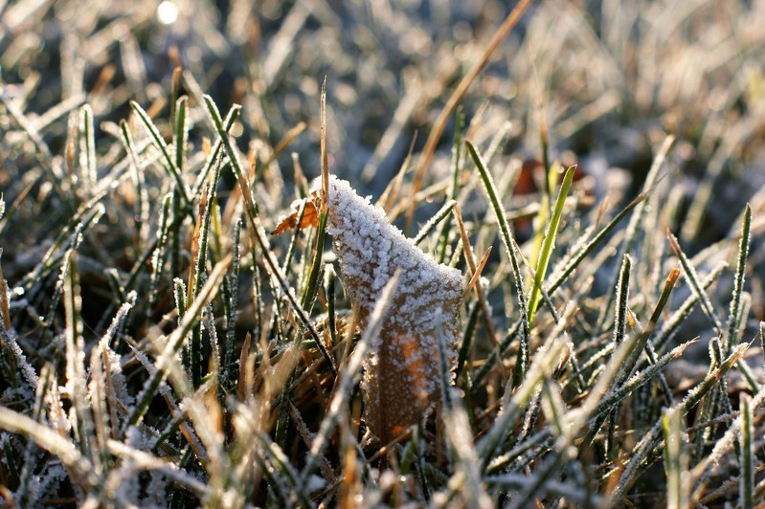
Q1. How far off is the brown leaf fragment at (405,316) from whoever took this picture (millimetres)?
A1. 182 millimetres

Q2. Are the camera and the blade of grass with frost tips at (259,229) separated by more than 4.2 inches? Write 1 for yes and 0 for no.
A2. 1

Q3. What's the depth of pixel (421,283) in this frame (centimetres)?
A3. 18.1 centimetres

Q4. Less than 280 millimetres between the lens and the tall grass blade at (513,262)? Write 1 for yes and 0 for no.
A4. 1

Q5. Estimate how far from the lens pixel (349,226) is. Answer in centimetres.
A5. 18.2 centimetres

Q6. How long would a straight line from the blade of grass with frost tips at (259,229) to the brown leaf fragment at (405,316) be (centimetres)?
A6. 3.1 centimetres

